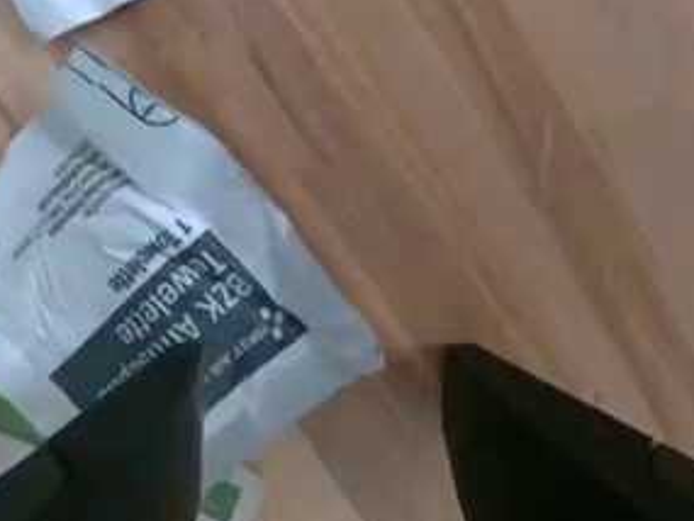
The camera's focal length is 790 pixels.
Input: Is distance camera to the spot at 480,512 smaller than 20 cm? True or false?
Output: True.
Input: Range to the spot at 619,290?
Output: Looking through the camera, the spot at 619,290 is about 9.8 cm away.
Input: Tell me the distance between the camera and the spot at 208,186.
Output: Along the camera's viewing axis, the spot at 208,186 is 9.8 cm out.
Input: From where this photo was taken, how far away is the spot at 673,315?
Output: The spot at 673,315 is at a depth of 9.8 cm.
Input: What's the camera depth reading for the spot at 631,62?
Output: The image puts the spot at 631,62 at a depth of 8.9 cm.
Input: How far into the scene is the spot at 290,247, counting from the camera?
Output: The depth of the spot at 290,247 is 9.9 cm.
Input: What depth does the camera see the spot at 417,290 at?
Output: Seen from the camera, the spot at 417,290 lies at a depth of 10.0 cm.
